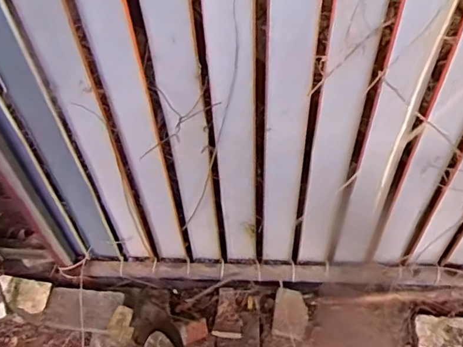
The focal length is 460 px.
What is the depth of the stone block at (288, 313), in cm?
130.0
